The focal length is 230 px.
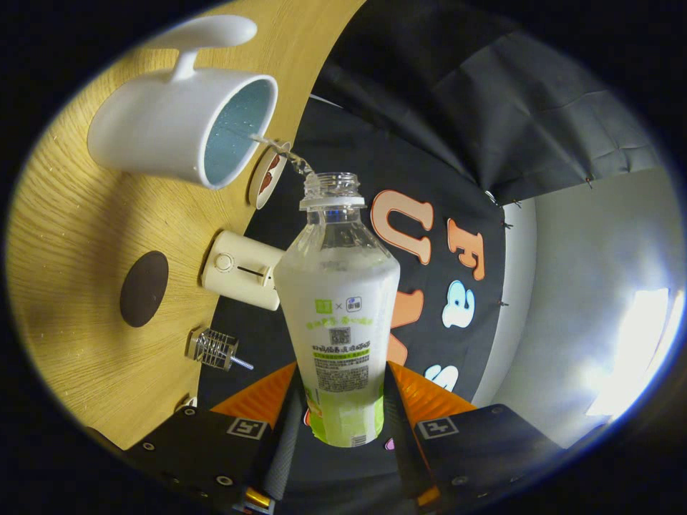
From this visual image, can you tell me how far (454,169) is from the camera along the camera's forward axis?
115.6cm

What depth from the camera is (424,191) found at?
0.99 metres

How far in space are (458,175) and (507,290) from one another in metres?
0.93

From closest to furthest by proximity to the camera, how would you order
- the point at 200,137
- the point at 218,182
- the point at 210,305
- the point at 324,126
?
the point at 200,137, the point at 218,182, the point at 210,305, the point at 324,126

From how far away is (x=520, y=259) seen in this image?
152.6 cm

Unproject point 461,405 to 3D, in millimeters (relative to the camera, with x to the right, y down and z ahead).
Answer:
(54, 76, 75)

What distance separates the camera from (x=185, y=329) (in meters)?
0.31

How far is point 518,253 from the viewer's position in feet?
4.96

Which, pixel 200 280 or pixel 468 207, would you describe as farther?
pixel 468 207

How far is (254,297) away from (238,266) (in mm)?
69

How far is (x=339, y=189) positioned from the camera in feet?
0.32

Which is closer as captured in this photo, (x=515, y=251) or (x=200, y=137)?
(x=200, y=137)

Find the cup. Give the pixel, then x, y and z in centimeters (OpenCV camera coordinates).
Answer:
(181, 128), at (-5.2, -4.9, 5.0)

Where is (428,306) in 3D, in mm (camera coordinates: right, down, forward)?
(329, 216, 852)

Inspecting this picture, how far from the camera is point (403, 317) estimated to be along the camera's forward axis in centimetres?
78.8

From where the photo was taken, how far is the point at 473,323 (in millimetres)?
991

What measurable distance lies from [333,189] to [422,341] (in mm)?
875

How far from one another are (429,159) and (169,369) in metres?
1.34
